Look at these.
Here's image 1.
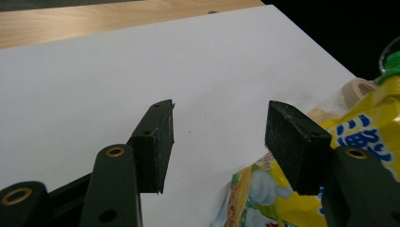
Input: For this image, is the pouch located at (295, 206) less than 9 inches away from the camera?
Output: Yep
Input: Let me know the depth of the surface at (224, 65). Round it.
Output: Close to 14 inches.
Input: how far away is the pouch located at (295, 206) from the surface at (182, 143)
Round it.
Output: Around 6 inches.
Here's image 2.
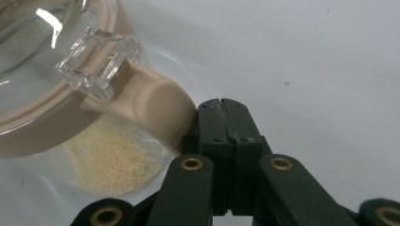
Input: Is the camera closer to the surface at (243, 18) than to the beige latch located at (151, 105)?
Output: Nope
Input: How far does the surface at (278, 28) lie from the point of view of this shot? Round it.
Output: Its depth is about 8 inches.
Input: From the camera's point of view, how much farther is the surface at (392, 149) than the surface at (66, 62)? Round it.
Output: The gap is 3 inches.
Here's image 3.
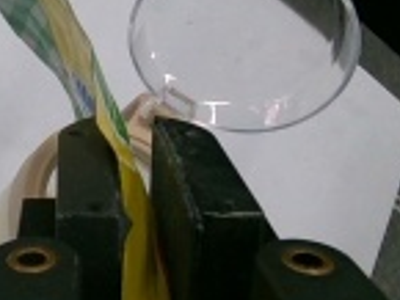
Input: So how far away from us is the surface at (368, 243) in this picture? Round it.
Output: It's 17 inches away.
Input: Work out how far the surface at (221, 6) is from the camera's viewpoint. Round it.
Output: Maybe 9 inches.
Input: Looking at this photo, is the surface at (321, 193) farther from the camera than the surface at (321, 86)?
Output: Yep
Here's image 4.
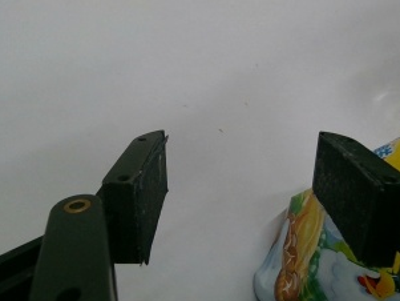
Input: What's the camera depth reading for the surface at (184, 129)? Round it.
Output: Looks like 8 inches.
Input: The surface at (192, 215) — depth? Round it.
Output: Estimated at 7 inches.
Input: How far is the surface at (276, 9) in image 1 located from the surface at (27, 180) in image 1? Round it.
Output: Around 26 inches.
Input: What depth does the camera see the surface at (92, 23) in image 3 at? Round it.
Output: Around 15 inches.
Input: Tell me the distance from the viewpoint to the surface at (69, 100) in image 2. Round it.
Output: Somewhere near 3 inches.
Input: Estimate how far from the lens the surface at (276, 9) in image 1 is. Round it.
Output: The surface at (276, 9) in image 1 sits about 23 inches away.
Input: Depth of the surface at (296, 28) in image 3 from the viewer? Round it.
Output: About 9 inches.
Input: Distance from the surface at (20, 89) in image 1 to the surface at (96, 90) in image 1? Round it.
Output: My estimate is 3 inches.
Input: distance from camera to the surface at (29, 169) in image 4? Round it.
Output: It's about 7 inches away.
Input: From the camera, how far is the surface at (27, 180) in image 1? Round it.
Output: Depth: 7 inches.
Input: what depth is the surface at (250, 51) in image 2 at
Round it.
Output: It's 8 inches away.
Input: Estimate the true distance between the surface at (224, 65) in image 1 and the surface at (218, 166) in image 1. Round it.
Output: The distance is about 7 inches.
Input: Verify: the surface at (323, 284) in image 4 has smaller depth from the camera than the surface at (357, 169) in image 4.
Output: Nope
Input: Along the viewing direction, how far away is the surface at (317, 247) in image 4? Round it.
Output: Maybe 5 inches.
